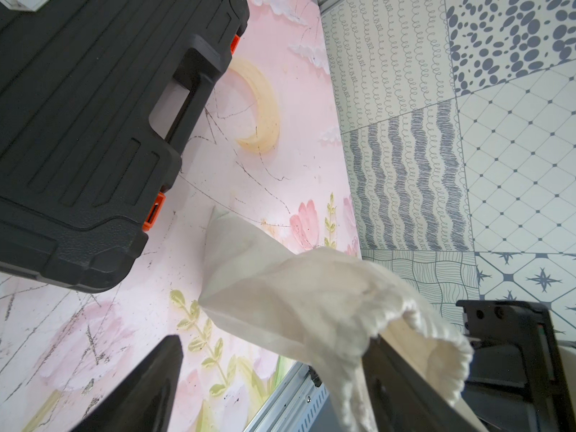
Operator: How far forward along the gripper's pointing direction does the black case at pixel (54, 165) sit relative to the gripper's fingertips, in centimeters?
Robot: 9.3
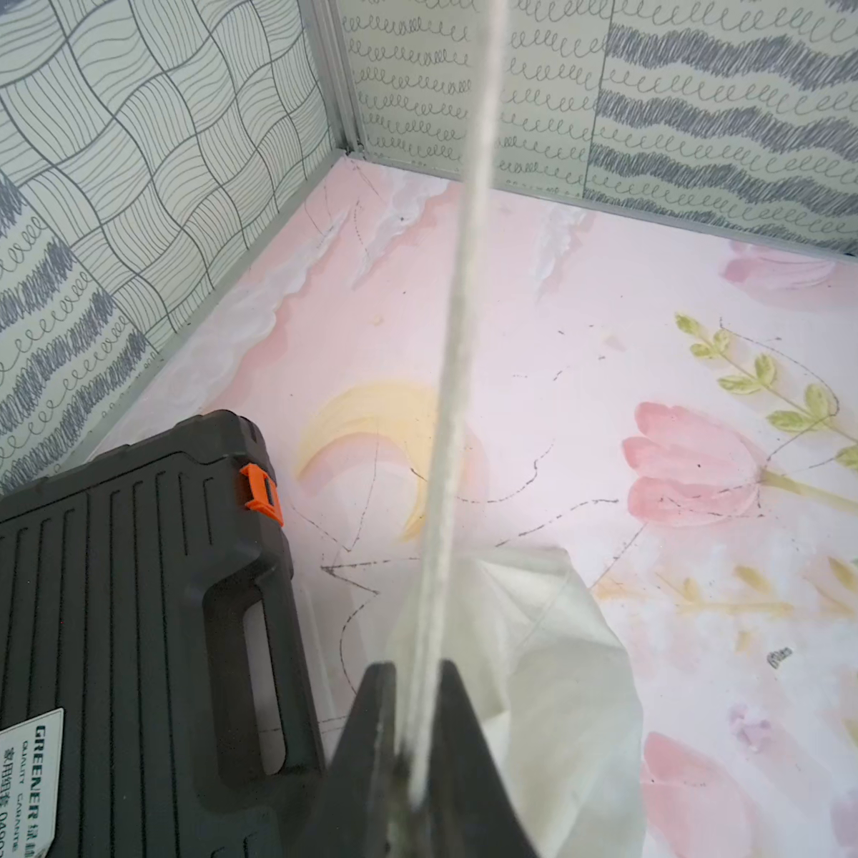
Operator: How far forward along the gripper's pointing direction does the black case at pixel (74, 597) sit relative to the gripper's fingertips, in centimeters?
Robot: 16.9
